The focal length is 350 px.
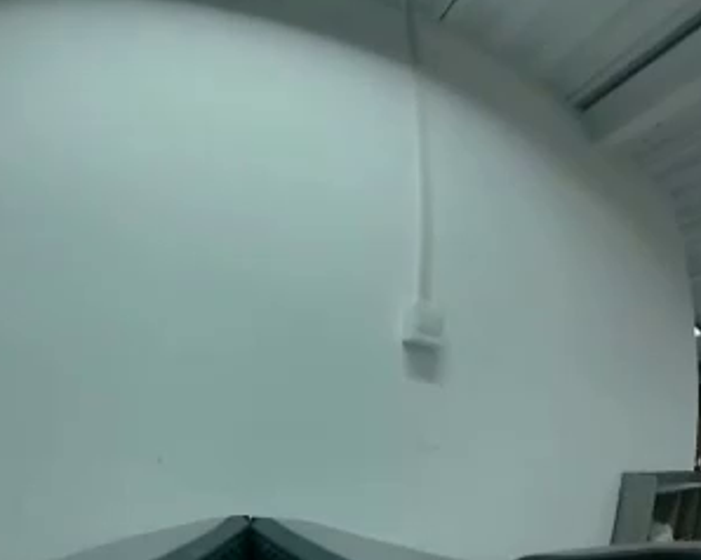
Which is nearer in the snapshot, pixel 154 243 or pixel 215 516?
pixel 215 516

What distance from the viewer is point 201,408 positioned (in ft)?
1.911

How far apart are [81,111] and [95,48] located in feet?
0.775

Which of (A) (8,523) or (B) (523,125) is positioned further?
(B) (523,125)

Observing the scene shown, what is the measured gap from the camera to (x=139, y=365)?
1.826 ft

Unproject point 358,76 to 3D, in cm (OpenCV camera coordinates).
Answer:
(4.5, -60.2, 103.6)

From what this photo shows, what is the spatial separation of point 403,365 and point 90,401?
0.656 metres

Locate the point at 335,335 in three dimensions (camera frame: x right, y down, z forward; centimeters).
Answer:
(-3.0, 11.5, 74.6)

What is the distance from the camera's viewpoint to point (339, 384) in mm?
717

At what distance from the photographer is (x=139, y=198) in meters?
0.653

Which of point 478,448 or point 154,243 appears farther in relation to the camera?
point 478,448

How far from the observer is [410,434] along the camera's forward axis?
759 millimetres

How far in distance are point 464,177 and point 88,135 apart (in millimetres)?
997

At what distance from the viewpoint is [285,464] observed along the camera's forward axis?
0.618 m

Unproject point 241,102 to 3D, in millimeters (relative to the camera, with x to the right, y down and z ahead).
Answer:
(-249, -451, 834)

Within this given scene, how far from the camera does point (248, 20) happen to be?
95.0 cm

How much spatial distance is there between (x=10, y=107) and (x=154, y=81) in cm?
36.1

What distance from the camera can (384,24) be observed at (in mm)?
1200

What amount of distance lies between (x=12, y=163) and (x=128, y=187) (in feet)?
0.933

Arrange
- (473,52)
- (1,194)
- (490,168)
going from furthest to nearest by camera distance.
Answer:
(473,52) → (490,168) → (1,194)

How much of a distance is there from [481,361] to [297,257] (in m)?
0.533

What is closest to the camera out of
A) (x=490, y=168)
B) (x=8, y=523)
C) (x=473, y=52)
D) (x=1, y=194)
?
(x=8, y=523)

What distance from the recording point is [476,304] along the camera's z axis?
952 mm
